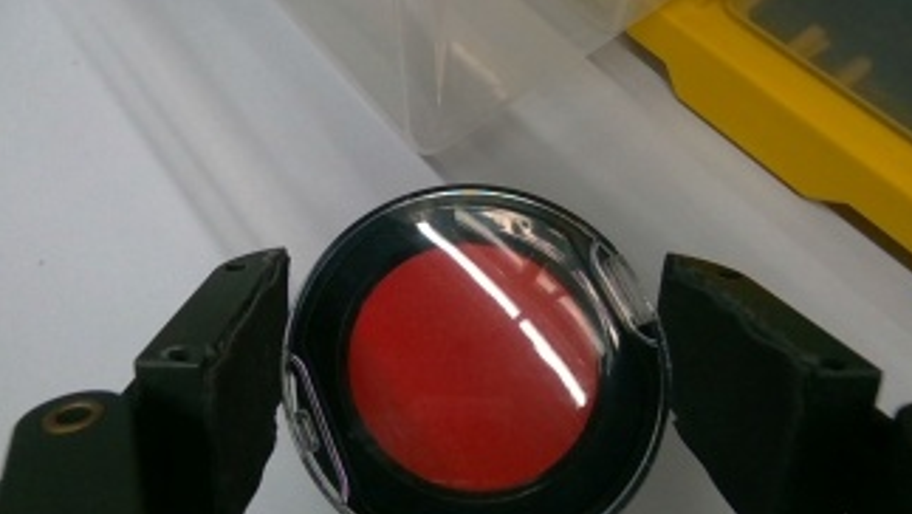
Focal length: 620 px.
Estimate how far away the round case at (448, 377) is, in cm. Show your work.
Real span ~ 5.0 cm
Edges: (286, 377), (667, 377)
Apparent span = 667 - 286 = 381 px
Distance from the camera = focal length * real span / apparent span = 620 * 5.0 / 381 = 8.1 cm
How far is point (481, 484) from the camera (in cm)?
7.6
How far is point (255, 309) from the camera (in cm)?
7.8
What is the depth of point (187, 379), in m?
0.063
